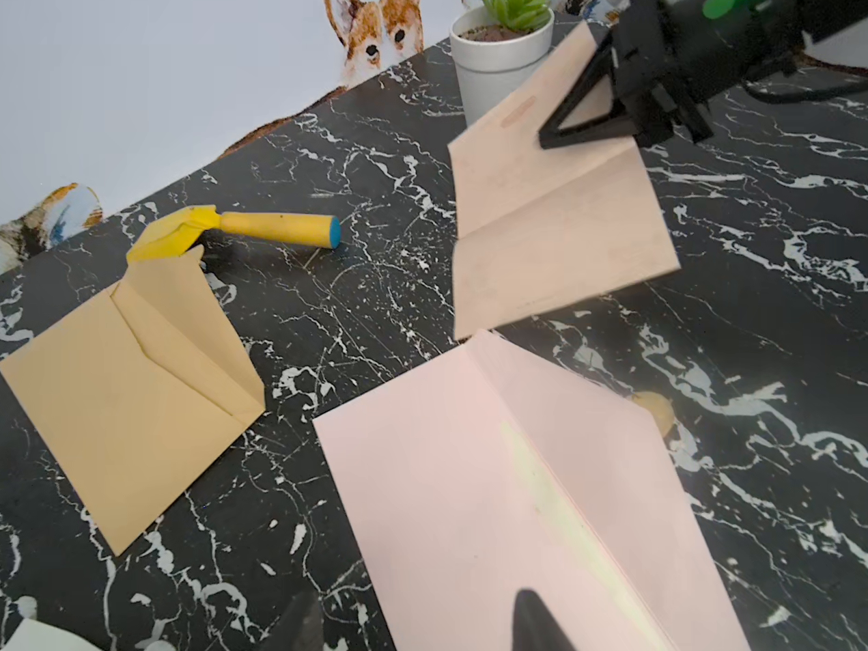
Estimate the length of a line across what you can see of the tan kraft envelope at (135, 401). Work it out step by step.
Real size ≈ 14.3 cm
Endpoints: (53, 454), (238, 337)
Size in pixels = √((238 - 53)² + (454 - 337)²) = 219 px
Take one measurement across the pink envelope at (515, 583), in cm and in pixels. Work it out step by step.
Real size ≈ 15.8 cm
Endpoints: (392, 635), (692, 511)
Size in pixels = √((692 - 392)² + (635 - 511)²) = 325 px
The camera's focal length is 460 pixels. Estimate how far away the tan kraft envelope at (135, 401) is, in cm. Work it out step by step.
Depth = focal length · real size / size in pixels = 460 · 14.3 / 219 = 30.0 cm
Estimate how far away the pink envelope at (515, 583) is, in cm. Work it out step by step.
Depth = focal length · real size / size in pixels = 460 · 15.8 / 325 = 22.4 cm
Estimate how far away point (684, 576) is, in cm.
21.3
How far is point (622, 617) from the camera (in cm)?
20.7
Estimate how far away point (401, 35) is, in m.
0.614
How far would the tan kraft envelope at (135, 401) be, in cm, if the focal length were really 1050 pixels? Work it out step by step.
Depth = focal length · real size / size in pixels = 1050 · 14.3 / 219 = 68.6 cm
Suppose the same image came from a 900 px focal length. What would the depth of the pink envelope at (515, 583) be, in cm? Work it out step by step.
Depth = focal length · real size / size in pixels = 900 · 15.8 / 325 = 43.8 cm
